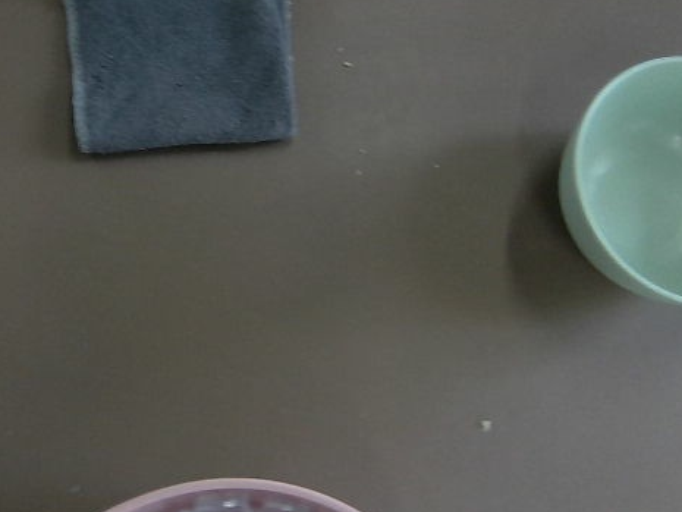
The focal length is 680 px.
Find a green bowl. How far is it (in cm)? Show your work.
Pixel: (653, 167)
Endpoints: (652, 60), (652, 297)
Apparent size = 297 - 60 = 237 px
Actual size ≈ 12.4 cm
Depth = focal length · actual size / apparent size = 680 · 12.4 / 237 = 35.6 cm
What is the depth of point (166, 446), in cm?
35.2
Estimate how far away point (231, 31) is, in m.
0.39
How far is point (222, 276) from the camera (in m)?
0.37
